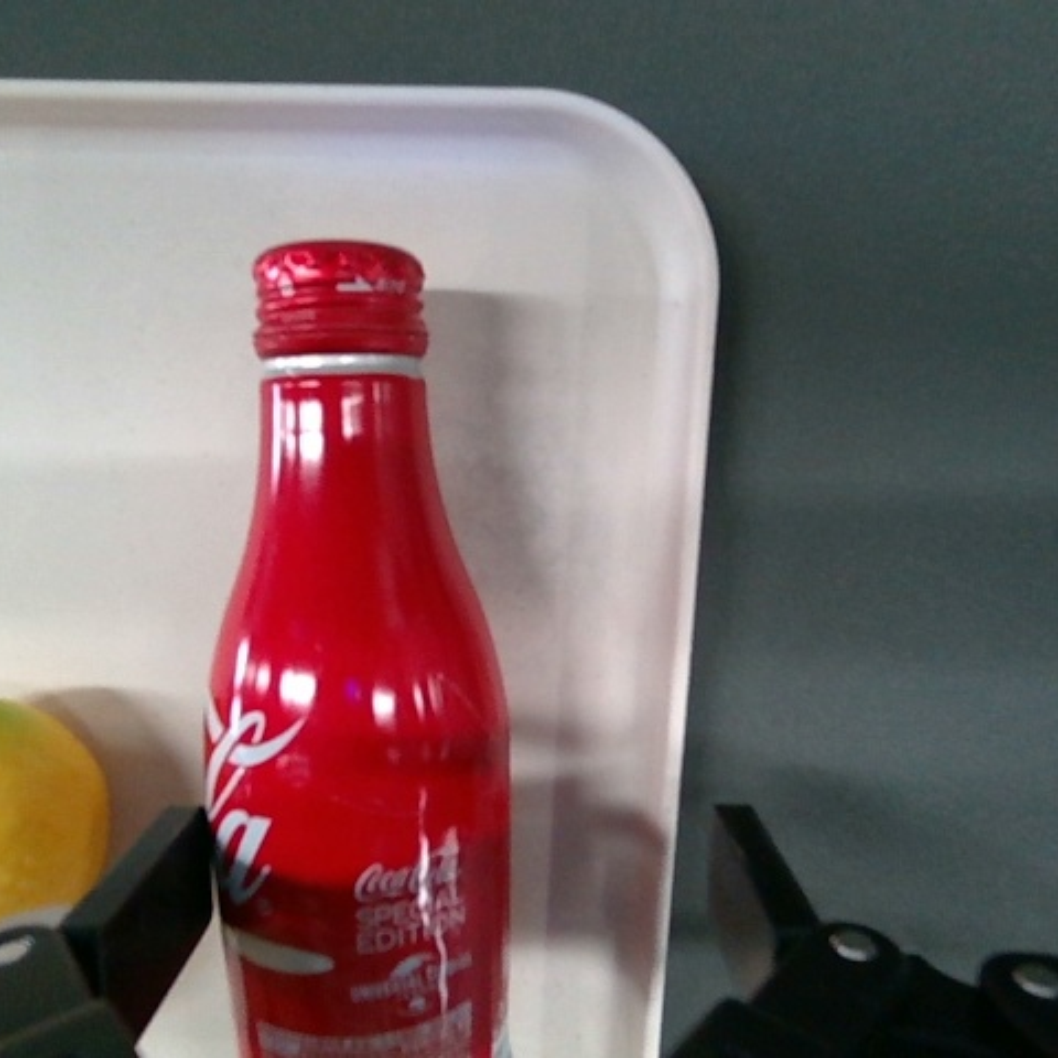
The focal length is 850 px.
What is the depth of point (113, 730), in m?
0.185
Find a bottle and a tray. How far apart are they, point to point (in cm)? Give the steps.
Bottle: at (362, 708), depth: about 12.6 cm
Tray: at (9, 331), depth: about 17.8 cm
Difference across the image: about 10.8 cm
Depth difference = 17.8 - 12.6 = 5.2 cm
Total distance = sqrt(difference across the image^2 + depth difference^2) = sqrt(10.8^2 + 5.2^2) = 12.0 cm
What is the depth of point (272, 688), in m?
0.128
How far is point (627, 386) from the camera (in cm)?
16.9
